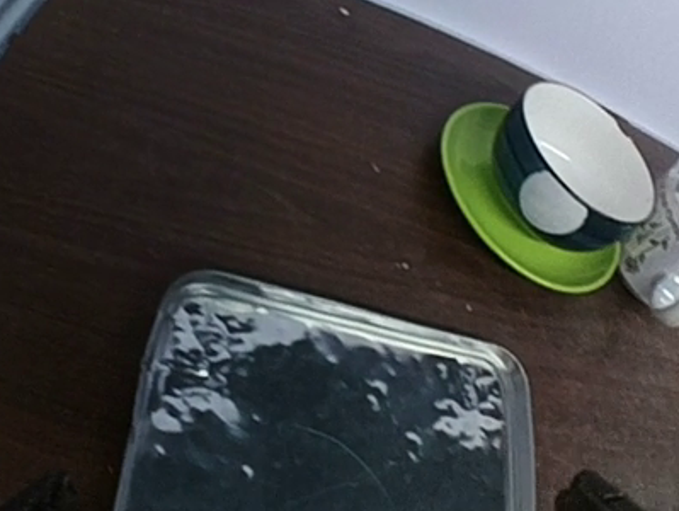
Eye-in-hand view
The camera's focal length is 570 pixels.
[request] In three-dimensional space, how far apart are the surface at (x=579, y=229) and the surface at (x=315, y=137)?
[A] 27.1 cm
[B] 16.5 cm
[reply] B
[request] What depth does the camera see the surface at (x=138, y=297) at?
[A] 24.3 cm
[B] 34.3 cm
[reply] A
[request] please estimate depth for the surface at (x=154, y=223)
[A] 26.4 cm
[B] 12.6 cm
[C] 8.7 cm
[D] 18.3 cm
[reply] A
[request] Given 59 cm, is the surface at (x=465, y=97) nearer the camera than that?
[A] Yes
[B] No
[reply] A
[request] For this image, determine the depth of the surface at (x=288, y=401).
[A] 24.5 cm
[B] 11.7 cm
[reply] A
